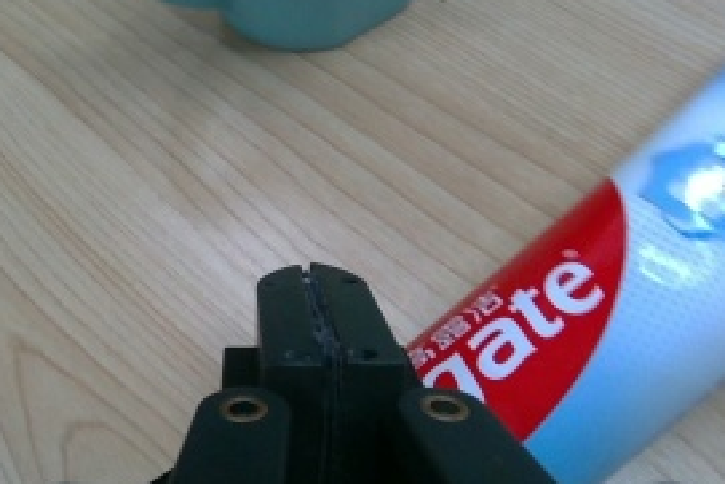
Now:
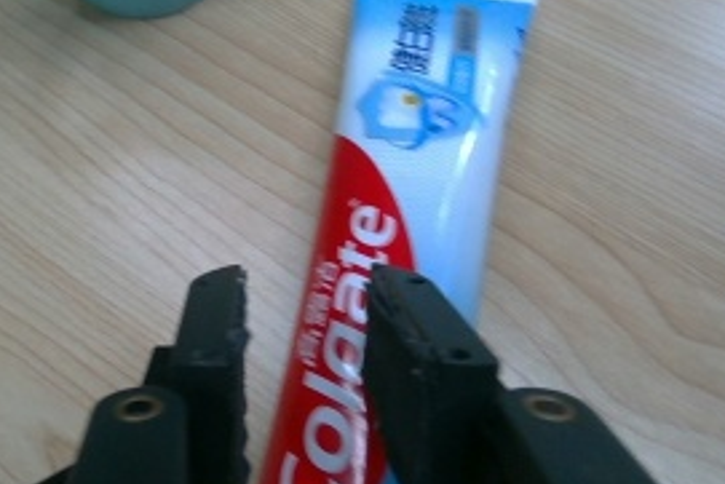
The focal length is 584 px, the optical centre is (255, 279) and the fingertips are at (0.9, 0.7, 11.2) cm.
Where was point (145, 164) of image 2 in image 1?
[301, 226]
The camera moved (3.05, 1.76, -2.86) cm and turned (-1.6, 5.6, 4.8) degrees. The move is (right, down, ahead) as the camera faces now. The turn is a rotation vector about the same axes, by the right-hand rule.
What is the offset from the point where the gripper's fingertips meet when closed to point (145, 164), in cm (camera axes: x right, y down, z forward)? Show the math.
Match in image 1: (301, 226)
Lens distortion: small
Corrected for the turn = (301, 226) rotated by (1.6, -5.6, -4.8) degrees = (239, 208)
Disparity in x = 239 − 145 = 94 px
Pixels from centre = 239 − 255 = -16 px
Depth = (focal length × move right − pixels from centre × move ahead) ÷ disparity = (584 × 3.05 − (-16) × (-2.86)) ÷ 94 = (1781.2 − 45.76) ÷ 94 = 1735.44 ÷ 94 = 18.5 cm
Right of the camera = (x − centre x) × depth ÷ focal length = (145 − 255) × 18.5 ÷ 584 = -3.5 cm
Down from the camera = (y − centre y) × depth ÷ focal length = (164 − 279) × 18.5 ÷ 584 = -3.6 cm
From the fingertips = (right, down, depth) − fingertips = (-3.5, -3.6, 18.5) − (0.9, 0.7, 11.2) = (-4.4, -4.3, 7.3) cm
Would the fingertips close on that exact spot? no
